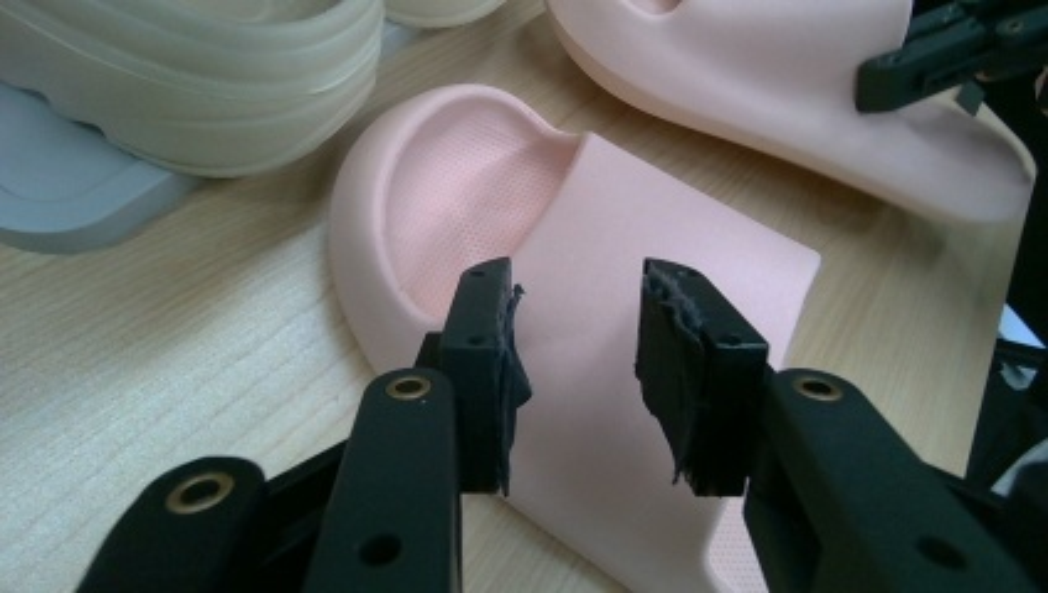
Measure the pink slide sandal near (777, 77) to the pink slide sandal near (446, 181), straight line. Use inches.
6.0
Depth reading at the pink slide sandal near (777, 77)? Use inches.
8.9
